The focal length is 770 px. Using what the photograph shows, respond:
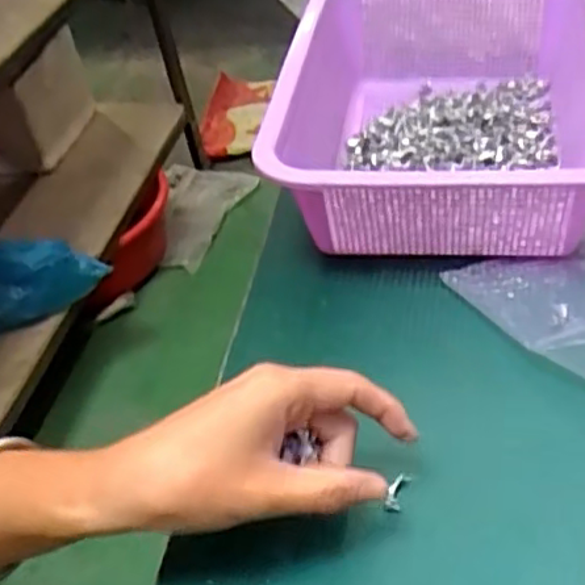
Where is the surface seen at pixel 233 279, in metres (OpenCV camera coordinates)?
(-0.122, -0.025, 1.650)

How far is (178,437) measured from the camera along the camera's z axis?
308 millimetres

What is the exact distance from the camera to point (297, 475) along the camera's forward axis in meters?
0.306

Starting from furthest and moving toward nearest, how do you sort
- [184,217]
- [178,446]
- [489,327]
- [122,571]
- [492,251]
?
1. [184,217]
2. [122,571]
3. [492,251]
4. [489,327]
5. [178,446]

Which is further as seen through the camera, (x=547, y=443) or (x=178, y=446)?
(x=547, y=443)

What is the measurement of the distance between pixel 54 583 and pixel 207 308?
653mm

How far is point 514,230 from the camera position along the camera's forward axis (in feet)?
1.577

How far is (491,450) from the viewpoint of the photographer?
0.370 meters

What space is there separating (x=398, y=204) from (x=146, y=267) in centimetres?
123.9

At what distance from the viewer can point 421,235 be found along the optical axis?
1.646 ft

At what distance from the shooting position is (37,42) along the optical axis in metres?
1.621

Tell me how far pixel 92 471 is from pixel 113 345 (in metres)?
1.337

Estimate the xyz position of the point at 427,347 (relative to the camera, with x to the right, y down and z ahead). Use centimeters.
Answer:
(7.8, 3.2, 43.8)

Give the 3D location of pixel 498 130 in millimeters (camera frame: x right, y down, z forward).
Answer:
(150, -117, 561)

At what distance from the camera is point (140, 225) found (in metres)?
1.631

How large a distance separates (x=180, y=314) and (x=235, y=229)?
0.240 metres

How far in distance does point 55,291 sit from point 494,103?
857 millimetres

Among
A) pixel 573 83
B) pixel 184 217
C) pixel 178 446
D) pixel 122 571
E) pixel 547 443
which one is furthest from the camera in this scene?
pixel 184 217

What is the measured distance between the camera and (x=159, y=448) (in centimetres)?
30.8

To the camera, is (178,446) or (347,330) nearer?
(178,446)

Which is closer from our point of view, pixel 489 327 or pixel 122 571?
pixel 489 327

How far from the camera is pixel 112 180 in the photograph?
1607 mm

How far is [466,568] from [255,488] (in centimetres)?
10.5
